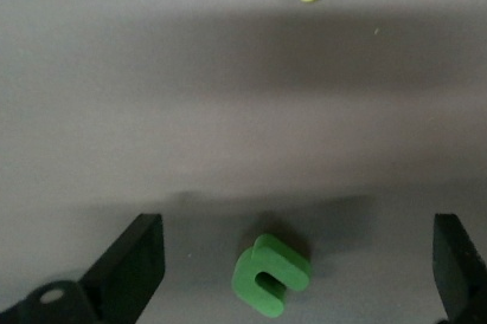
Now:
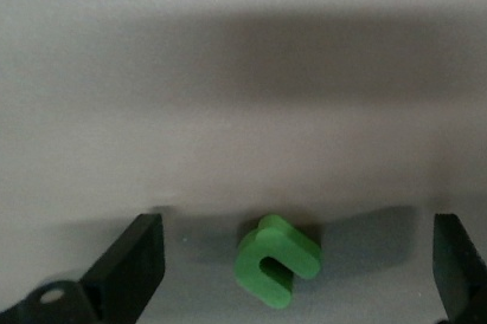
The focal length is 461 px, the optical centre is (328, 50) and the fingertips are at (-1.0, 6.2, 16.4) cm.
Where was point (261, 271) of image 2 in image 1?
[256, 284]
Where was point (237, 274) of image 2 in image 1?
[235, 287]
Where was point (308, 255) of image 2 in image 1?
[299, 271]
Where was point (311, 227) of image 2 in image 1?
[301, 238]
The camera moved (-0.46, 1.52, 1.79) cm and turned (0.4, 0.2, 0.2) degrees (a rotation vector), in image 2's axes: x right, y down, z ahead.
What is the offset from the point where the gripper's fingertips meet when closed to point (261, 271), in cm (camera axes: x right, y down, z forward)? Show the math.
Match in image 1: (256, 284)
Lens distortion: small, but the shift is too small to rely on once the turn is undone
Depth by eye ≈ 14.5 cm
Right of the camera = (x - centre x) × depth / focal length = (261 - 328) × 14.5 / 461 = -2.1 cm
Down from the camera = (y - centre y) × depth / focal length = (271 - 50) × 14.5 / 461 = 7.0 cm
From the fingertips = (right, down, depth) - fingertips = (-2.1, 7.0, 14.5) - (-1.0, 6.2, 16.4) = (-1.1, 0.8, -1.9) cm
Between the fingers? yes
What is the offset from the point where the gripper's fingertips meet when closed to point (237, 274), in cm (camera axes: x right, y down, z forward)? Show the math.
Match in image 1: (235, 287)
Lens distortion: small
Corrected for the turn = (235, 287) rotated by (-0.4, -0.2, -0.2) degrees = (234, 292)
Parallax in y = 292 - 274 = 18 px
Pixels from centre = 292 - 50 = 242 px
Depth = (focal length × move down - pixels from centre × move ahead) / parallax = (461 × 1.52 - 242 × 1.79) / 18 = (700.72 - 433.18) / 18 = 267.54 / 18 = 14.9 cm
Right of the camera ≈ -3.0 cm
Down from the camera ≈ 7.4 cm
From the fingertips = (right, down, depth) - fingertips = (-3.0, 7.4, 14.9) - (-1.0, 6.2, 16.4) = (-2.0, 1.2, -1.5) cm
Between the fingers? yes
